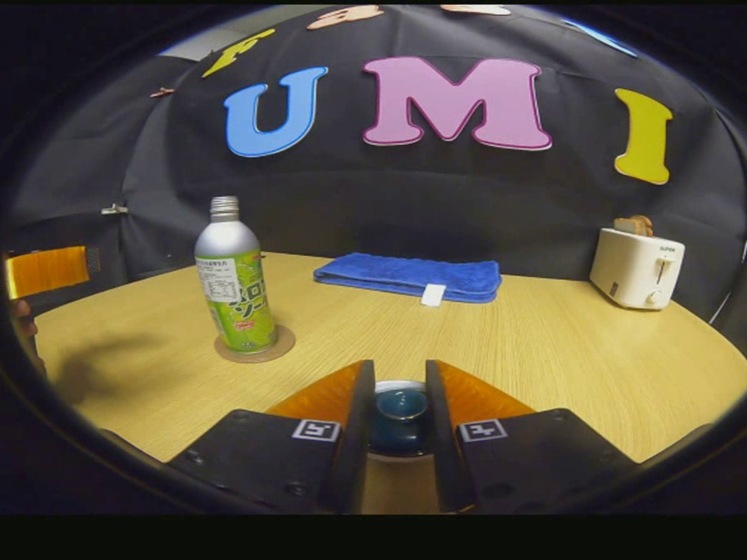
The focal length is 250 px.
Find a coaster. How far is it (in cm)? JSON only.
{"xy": [286, 337], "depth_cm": 25.5}
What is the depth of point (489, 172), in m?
0.423
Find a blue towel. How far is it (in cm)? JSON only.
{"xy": [401, 275], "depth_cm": 46.4}
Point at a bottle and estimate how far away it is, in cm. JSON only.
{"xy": [227, 244], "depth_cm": 17.4}
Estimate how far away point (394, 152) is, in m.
0.441
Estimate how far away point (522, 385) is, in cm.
19.3
